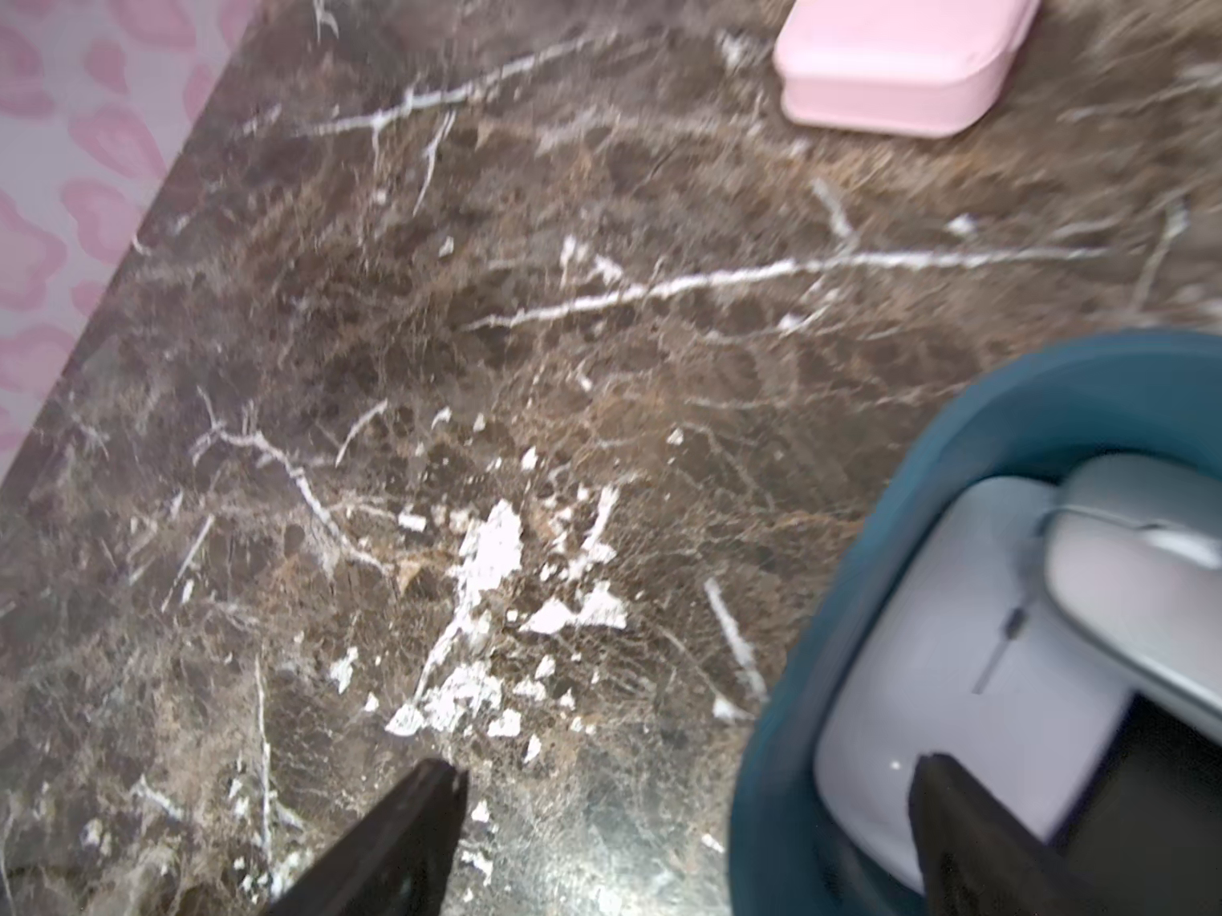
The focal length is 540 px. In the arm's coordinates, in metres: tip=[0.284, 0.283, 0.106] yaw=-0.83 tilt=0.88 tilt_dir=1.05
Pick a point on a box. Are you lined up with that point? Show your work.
Box: pixel (1163, 374)
Spot straight below the gripper: (732, 770)
Gap right in the picture ≈ 0.101 m
Gap up in the picture ≈ 0.078 m
Picture right, in the arm's axes = (cos(yaw), sin(yaw)) = (cos(-0.83), sin(-0.83)) = (0.675, -0.738)
Picture up, in the arm's axes = (-sin(yaw), cos(yaw)) = (0.738, 0.675)
Move = gap right × picture right + gap up × picture up = 0.101 × (0.675, -0.738) + 0.078 × (0.738, 0.675) = (0.126, -0.022) m
Target = tip + move = (0.284, 0.283) + (0.126, -0.022) = (0.410, 0.261) m
Length of the move = √(0.126² + (-0.022)²) = 0.128 m
Lined up (within 0.02 m)? 0.128 ≥ 0.02, so no
